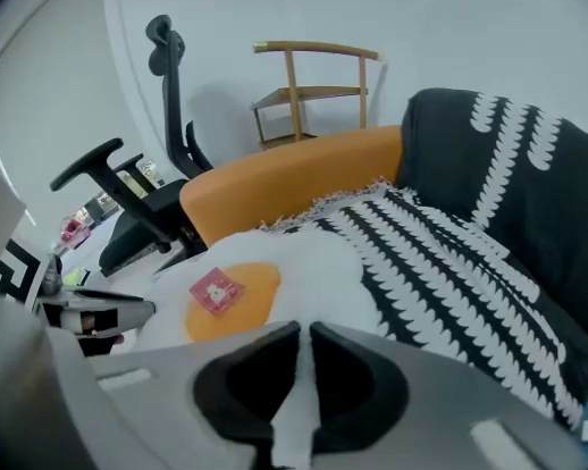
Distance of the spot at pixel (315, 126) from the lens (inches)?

About 36.1 inches from the camera.

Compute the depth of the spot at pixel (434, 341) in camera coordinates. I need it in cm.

The camera is 14.9 centimeters from the spot at pixel (434, 341).

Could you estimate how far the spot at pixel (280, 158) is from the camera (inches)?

Estimated at 13.3 inches.

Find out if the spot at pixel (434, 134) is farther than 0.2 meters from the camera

Yes.

